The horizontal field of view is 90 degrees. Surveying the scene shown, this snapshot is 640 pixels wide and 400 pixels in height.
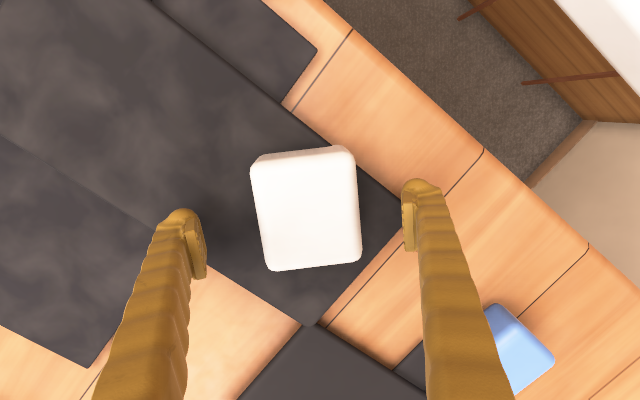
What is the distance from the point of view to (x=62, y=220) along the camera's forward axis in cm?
25.0

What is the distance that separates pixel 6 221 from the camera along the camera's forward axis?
24.8cm

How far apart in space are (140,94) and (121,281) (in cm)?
15.4

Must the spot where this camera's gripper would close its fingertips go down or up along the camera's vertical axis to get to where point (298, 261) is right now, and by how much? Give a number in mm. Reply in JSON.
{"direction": "down", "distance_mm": 28}

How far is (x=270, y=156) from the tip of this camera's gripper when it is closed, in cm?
5.1

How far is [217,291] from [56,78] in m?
0.20

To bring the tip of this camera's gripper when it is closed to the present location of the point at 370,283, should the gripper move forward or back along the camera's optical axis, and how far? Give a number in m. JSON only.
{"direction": "forward", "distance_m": 0.052}

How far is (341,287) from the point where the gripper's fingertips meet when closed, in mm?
76

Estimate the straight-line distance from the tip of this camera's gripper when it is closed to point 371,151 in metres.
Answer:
0.08

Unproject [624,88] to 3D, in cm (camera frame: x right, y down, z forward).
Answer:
(73.0, -26.7, 76.7)

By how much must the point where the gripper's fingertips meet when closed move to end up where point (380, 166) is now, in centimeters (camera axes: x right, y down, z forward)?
(6.1, -4.1, 2.3)

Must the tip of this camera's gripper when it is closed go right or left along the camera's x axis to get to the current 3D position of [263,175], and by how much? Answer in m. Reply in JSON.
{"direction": "left", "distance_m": 0.023}

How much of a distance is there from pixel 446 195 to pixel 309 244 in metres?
0.13

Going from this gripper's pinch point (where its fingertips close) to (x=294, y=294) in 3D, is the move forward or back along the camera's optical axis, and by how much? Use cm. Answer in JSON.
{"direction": "forward", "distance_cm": 3.6}

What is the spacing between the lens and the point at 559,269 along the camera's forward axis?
0.29 meters

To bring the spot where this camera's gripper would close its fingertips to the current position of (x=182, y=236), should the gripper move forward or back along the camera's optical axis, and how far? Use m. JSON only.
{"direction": "back", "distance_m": 0.045}

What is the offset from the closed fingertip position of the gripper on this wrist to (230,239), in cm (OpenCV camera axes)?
(-5.8, 1.7, 1.9)

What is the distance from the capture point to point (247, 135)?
0.756 feet

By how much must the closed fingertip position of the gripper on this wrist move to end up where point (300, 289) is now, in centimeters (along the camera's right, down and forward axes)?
(-0.4, 6.1, 3.5)

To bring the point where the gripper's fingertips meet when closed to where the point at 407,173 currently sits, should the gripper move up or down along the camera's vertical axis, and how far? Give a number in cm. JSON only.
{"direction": "up", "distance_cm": 3.5}
